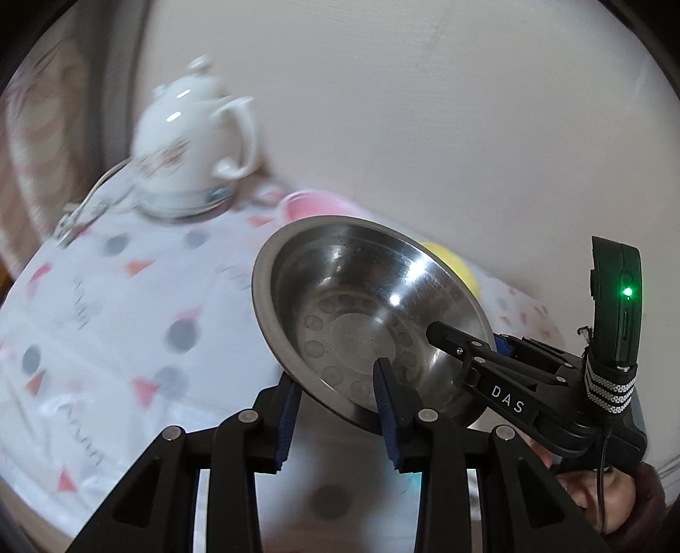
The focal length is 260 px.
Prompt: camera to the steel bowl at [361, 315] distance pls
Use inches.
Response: Approx. 7.3 in.

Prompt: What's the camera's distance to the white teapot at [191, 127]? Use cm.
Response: Approx. 19.7 cm.

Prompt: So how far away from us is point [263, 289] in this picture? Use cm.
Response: Approx. 12.3 cm.

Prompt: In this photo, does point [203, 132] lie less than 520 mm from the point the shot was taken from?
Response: Yep.

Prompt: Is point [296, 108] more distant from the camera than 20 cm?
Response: Yep.

